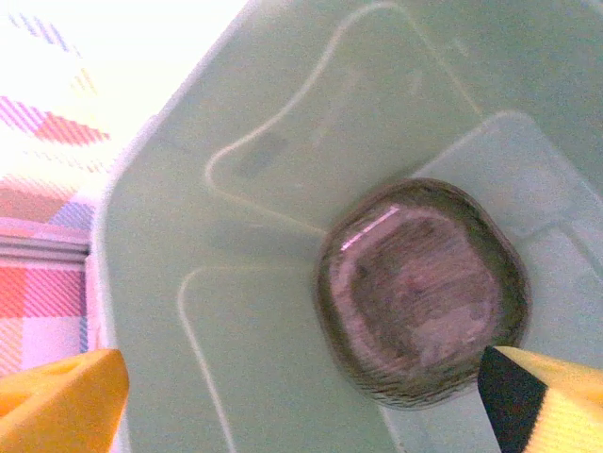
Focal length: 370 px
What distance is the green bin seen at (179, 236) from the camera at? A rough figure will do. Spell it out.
twenty-three centimetres

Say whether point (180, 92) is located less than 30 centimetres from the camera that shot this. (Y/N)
Y

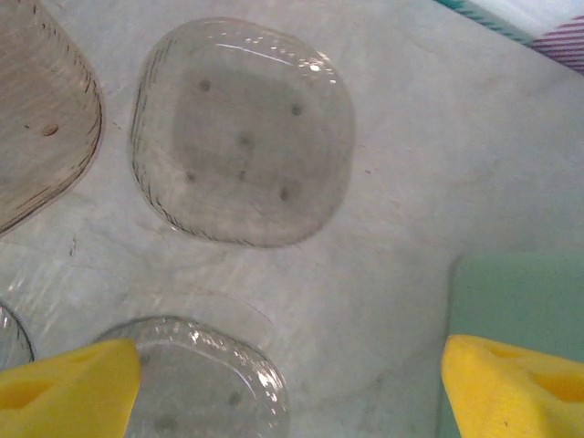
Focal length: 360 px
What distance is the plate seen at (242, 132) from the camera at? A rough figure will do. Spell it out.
twenty-five centimetres

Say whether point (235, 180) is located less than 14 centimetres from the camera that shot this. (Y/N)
N

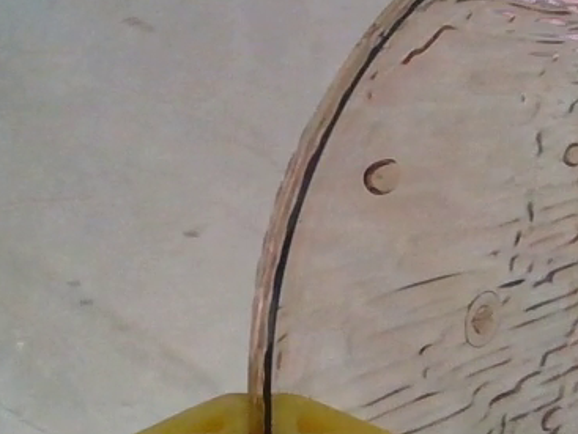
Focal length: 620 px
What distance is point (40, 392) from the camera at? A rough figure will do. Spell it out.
sixteen centimetres

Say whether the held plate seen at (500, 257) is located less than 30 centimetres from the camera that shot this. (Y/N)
Y

